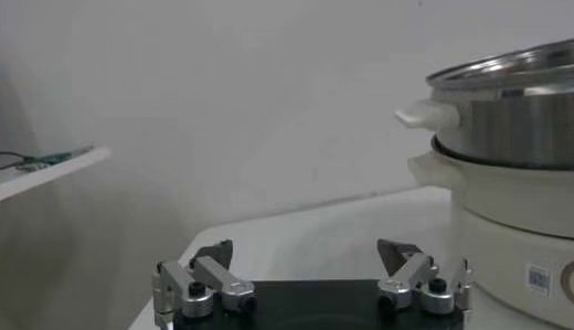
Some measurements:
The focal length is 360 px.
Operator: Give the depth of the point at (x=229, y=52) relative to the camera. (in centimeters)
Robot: About 65.9 cm.
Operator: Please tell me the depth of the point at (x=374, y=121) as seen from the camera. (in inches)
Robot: 26.3 in, roughly.
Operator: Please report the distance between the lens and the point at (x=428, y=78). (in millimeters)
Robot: Roughly 388 mm.
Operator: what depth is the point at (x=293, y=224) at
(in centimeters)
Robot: Maybe 65.5 cm.
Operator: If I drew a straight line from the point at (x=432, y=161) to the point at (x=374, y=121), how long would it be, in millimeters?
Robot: roughly 300 mm
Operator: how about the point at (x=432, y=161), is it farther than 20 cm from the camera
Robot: Yes.
